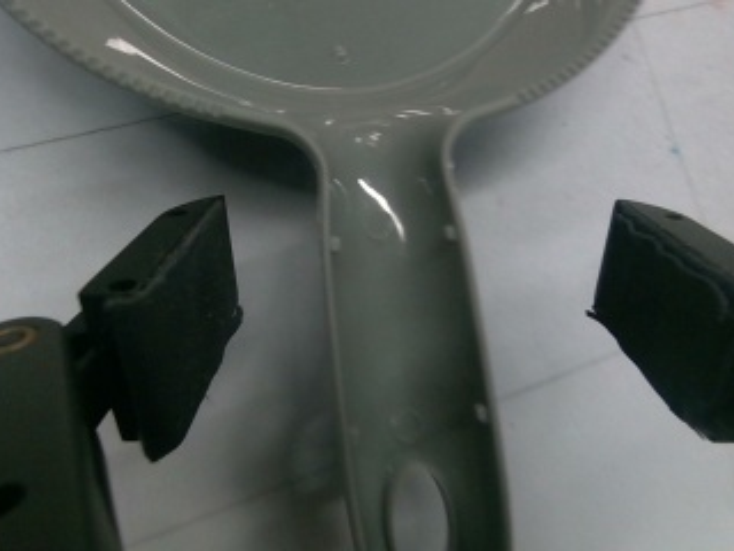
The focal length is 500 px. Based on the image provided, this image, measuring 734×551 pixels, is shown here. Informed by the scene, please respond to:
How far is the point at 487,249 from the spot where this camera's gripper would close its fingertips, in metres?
0.034

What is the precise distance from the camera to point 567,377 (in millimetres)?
131

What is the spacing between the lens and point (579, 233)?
0.448ft

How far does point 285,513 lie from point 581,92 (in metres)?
0.138

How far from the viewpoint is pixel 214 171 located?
12.3 centimetres

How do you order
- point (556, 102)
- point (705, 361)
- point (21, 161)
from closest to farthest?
1. point (705, 361)
2. point (21, 161)
3. point (556, 102)

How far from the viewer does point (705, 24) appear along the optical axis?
5.98 inches

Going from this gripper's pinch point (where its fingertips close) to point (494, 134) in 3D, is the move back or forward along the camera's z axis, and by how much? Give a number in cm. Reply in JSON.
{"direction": "forward", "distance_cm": 2.9}

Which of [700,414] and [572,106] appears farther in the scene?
[572,106]

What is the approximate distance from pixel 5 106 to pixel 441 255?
106 millimetres

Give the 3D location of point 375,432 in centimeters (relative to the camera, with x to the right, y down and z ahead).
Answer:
(0.1, 2.7, 8.5)

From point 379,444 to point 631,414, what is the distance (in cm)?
8.5

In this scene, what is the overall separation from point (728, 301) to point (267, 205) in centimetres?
9.7

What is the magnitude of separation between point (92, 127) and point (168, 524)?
9.3 cm

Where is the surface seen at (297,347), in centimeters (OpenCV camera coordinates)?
(-1.7, 1.7, 12.1)

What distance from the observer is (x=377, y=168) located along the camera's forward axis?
103mm

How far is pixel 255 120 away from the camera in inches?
3.93

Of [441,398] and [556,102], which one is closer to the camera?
[441,398]

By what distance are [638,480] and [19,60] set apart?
187 millimetres

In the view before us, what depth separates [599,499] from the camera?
128mm

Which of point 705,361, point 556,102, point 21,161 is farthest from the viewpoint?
point 556,102

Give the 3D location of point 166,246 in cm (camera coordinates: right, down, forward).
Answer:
(-3.3, -0.5, 8.3)

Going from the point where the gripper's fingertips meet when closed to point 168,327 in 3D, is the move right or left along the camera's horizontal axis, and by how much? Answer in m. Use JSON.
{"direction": "left", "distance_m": 0.039}

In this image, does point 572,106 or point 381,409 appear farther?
point 572,106

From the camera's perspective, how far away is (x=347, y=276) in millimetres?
93

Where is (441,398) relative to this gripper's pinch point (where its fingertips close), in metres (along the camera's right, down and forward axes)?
(0.004, 0.026, -0.021)

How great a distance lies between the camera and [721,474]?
13.4cm
